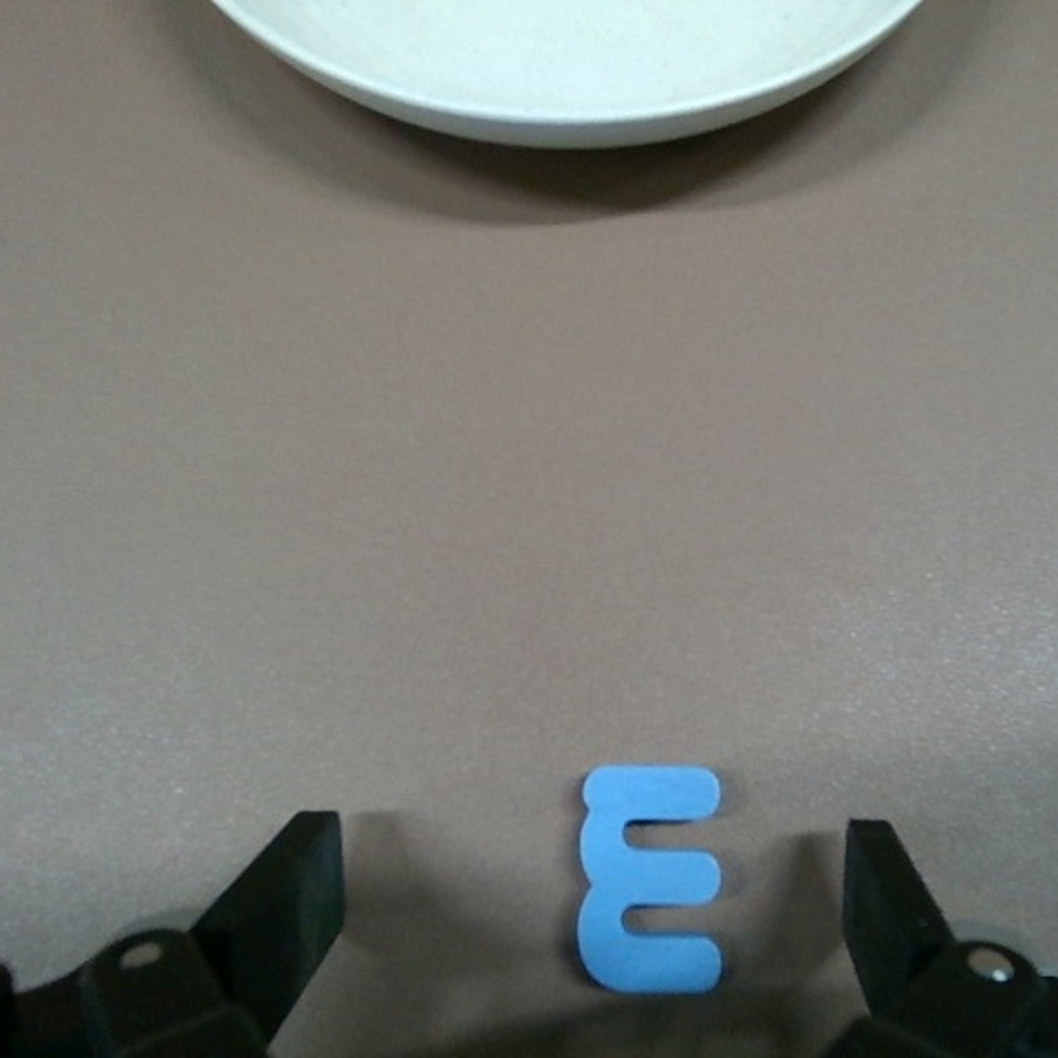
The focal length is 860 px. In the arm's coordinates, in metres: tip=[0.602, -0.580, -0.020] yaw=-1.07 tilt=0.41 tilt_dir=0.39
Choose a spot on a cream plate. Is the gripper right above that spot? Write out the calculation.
Cream plate: pixel (501, 71)
Spot straight below the gripper: (594, 861)
Gap right in the image ≈ -0.022 m
Gap up in the image ≈ 0.176 m
Image right, in the arm's axes = (cos(yaw), sin(yaw)) = (cos(-1.07), sin(-1.07)) = (0.480, -0.877)
Image up, in the arm's axes = (-sin(yaw), cos(yaw)) = (0.877, 0.480)
Move = gap right · image right + gap up · image up = -0.022 · (0.480, -0.877) + 0.176 · (0.877, 0.480) = (0.144, 0.104) m
Goal = tip + move = (0.602, -0.580) + (0.144, 0.104) = (0.746, -0.476) m
Length of the move = √(0.144² + 0.104²) = 0.178 m
Lined up (within 0.02 m)? 0.178 ≥ 0.02, so no
